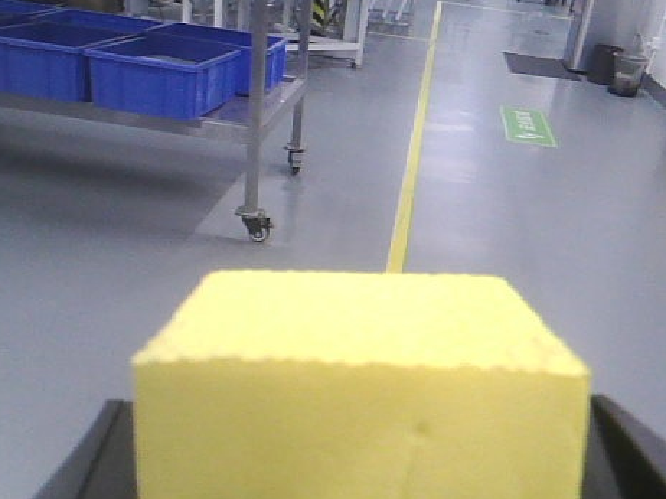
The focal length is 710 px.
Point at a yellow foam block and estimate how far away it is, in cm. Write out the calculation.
Pixel: (356, 450)
Opposite edges: (134, 445), (584, 445)
Size in pixels = 584 - 134 = 450 px
Real size ≈ 5.0 cm
Distance = focal length · real size / size in pixels = 710 · 5.0 / 450 = 7.9 cm
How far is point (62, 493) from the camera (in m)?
0.09
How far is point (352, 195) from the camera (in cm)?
278.6
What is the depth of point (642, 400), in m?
1.80
